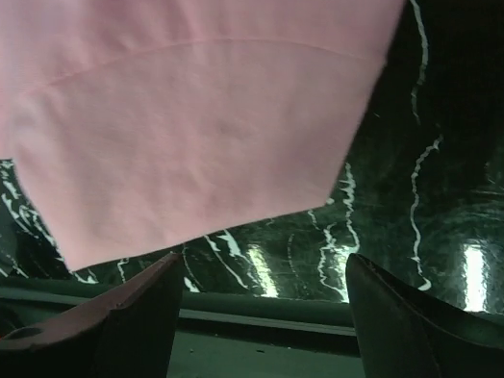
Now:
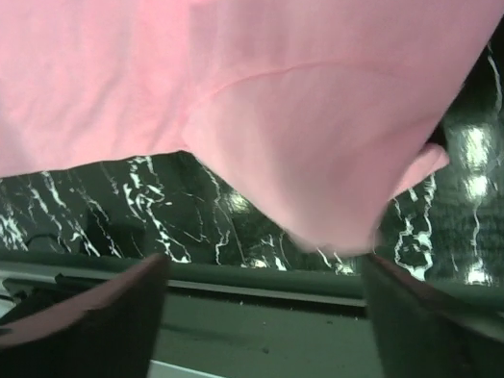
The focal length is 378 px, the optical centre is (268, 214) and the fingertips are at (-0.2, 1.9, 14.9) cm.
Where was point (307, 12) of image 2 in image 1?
out of view
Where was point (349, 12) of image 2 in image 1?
out of view
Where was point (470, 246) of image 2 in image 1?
[412, 263]
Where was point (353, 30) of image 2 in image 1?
out of view
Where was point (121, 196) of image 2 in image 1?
[4, 209]
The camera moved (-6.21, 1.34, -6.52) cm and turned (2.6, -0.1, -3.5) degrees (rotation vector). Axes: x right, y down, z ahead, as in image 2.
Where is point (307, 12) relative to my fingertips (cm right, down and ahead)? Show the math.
Same point in image 1: out of view, so can't triangulate
Depth ~ 19.2 cm
Right of the camera = (x - centre x) * depth / focal length = (307 - 268) * 19.2 / 378 = 2.0 cm
Down from the camera = (y - centre y) * depth / focal length = (12 - 214) * 19.2 / 378 = -10.3 cm
From the fingertips = (right, down, depth) - fingertips = (2.0, -10.3, 19.2) - (-0.2, 1.9, 14.9) = (2.2, -12.2, 4.3) cm
Would the fingertips close on that exact spot? no
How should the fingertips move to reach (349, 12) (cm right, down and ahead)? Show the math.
Same point in image 1: out of view, so can't triangulate
Depth ~ 18.5 cm
Right of the camera = (x - centre x) * depth / focal length = (349 - 268) * 18.5 / 378 = 4.0 cm
Down from the camera = (y - centre y) * depth / focal length = (12 - 214) * 18.5 / 378 = -9.9 cm
From the fingertips = (right, down, depth) - fingertips = (4.0, -9.9, 18.5) - (-0.2, 1.9, 14.9) = (4.2, -11.8, 3.6) cm
Would the fingertips close on that exact spot? no
